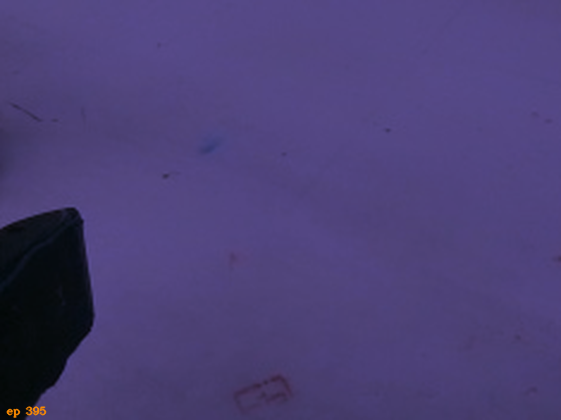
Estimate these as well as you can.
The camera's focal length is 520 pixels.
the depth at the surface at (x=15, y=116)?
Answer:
9 inches
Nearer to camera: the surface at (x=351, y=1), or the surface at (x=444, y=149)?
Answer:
the surface at (x=444, y=149)
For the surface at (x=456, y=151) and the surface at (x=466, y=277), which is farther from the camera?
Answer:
the surface at (x=456, y=151)
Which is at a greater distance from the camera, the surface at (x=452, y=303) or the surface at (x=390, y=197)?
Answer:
the surface at (x=390, y=197)
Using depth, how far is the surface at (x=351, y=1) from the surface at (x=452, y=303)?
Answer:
9 inches
